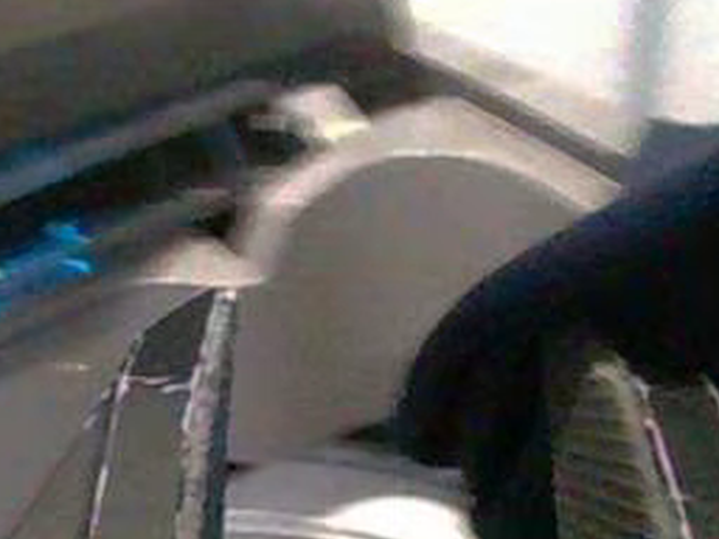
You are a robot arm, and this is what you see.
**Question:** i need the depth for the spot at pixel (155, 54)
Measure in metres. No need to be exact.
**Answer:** 0.31 m

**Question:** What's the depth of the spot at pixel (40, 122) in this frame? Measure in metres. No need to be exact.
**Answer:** 0.30 m

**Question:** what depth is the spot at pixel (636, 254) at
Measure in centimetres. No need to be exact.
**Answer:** 10 cm

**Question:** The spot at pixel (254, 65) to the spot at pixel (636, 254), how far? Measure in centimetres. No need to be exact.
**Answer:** 24 cm

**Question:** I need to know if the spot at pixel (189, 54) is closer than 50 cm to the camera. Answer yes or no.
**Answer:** Yes

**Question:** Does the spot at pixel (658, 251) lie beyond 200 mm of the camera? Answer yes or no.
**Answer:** No

